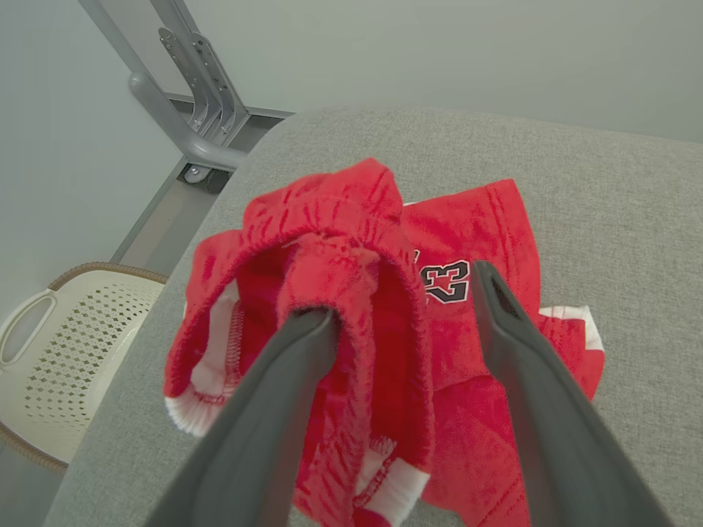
Prompt: Of the grey cushion at pixel x=698, y=293 and the cream laundry basket at pixel x=53, y=352, which lies nearer to the camera?
Response: grey cushion

Prompt: Guess how far the spot at x=94, y=99 is from the lens. (Unit: millimetres) Leave out the unit.
Response: 562

Prompt: Which is further into the scene, the spot at x=165, y=154 or the spot at x=680, y=455?
Response: spot at x=165, y=154

Prompt: How far are the cream laundry basket at pixel x=53, y=352 and the grey cushion at pixel x=698, y=293 from each other? (Unit: millimetres) Leave out the unit.
Response: 777

Prompt: Is the spot at x=569, y=167 at a shallower depth than the spot at x=590, y=51?
Response: Yes

Prompt: Straight-line distance, the spot at x=680, y=455 to the spot at x=94, y=99? (Unit: millimetres) Leave out the unit.
Response: 754

Prompt: Depth reading at the spot at x=56, y=286? (Unit: millimetres) Leave out the unit.
Response: 580

